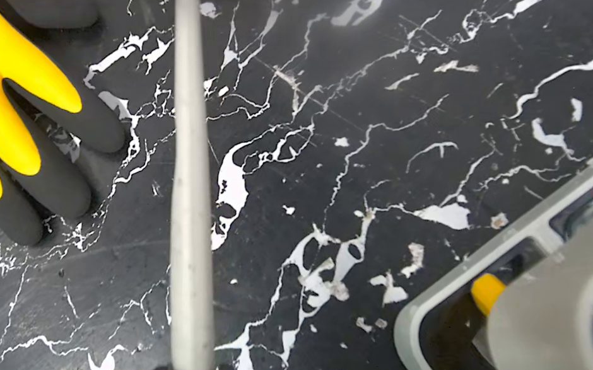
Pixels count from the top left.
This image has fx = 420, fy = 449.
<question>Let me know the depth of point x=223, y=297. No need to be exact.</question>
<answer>Around 195 millimeters</answer>
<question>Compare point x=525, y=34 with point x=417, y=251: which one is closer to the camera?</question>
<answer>Point x=417, y=251</answer>
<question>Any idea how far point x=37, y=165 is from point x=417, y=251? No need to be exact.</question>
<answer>Around 178 millimeters</answer>
